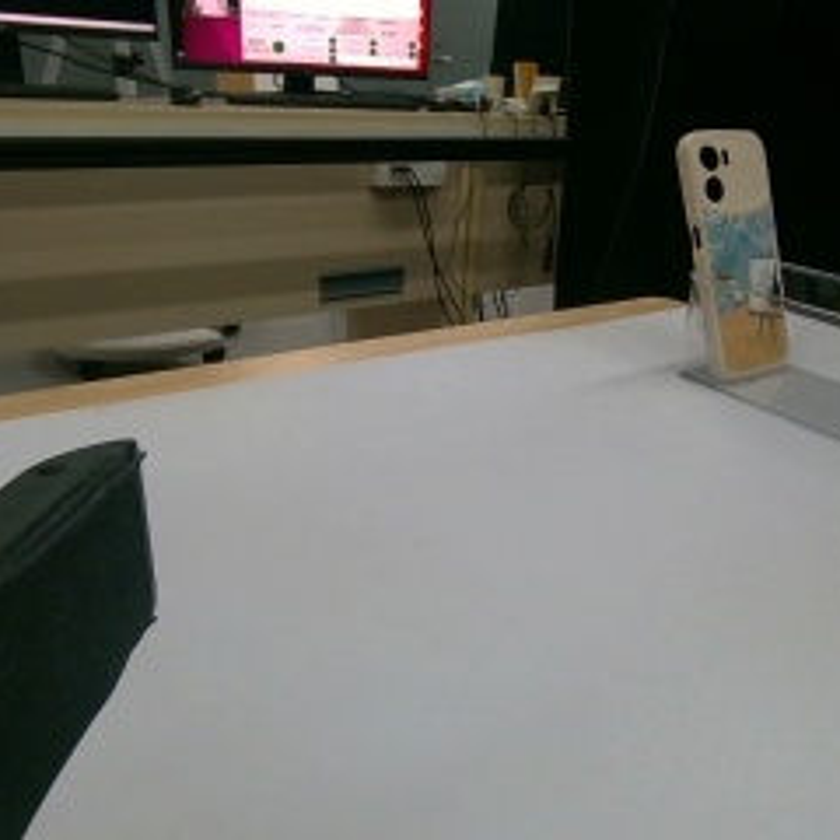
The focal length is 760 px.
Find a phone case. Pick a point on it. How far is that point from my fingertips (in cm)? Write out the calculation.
Where the fingertips would meet: pixel (493, 469), depth ≈ 11.4 cm
Phone case: pixel (722, 155), depth ≈ 52.0 cm
Forward = object depth - fingertip depth = 52.0 - 11.4 = 40.6 cm
Right of the fingertips ≈ 19.2 cm
Down from the fingertips ≈ -18.9 cm
Total distance = √(forward² + right² + down²) = √(40.6² + 19.2² + (-18.9)²) = 48.7 cm
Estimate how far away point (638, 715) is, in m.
0.242
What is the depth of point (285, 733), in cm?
23.0
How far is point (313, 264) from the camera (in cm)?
163.0
